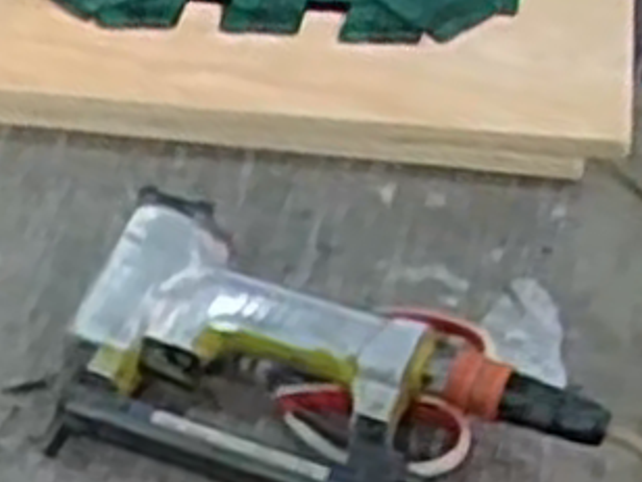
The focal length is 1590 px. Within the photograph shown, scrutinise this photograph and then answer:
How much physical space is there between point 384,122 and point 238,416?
20.7 centimetres

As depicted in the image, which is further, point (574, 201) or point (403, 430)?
point (574, 201)

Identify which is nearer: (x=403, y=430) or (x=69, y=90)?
(x=403, y=430)

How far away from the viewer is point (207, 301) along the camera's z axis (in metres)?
0.762

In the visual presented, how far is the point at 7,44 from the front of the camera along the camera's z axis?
3.060ft

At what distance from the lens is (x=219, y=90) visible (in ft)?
2.990

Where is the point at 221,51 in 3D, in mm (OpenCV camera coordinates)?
(-57, -110, 931)

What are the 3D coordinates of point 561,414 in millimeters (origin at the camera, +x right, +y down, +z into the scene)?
(109, 78, 716)

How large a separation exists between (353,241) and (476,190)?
7.5 cm

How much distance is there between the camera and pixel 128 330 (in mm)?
754

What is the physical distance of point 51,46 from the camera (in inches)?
36.74

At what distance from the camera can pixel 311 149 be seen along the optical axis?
2.937 ft

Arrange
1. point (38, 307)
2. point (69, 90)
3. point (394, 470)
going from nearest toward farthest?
point (394, 470)
point (38, 307)
point (69, 90)

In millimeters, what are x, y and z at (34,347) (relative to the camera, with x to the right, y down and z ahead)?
(-142, 53, 792)

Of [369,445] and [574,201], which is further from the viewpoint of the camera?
[574,201]

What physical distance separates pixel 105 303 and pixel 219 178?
15.4cm

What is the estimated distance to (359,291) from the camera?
82.8 centimetres

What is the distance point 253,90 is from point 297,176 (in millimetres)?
55

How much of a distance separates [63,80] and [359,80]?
0.169m

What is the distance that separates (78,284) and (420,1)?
0.938 ft

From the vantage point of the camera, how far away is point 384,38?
36.88 inches

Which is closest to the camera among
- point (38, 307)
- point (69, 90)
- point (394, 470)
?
point (394, 470)

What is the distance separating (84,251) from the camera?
850 mm
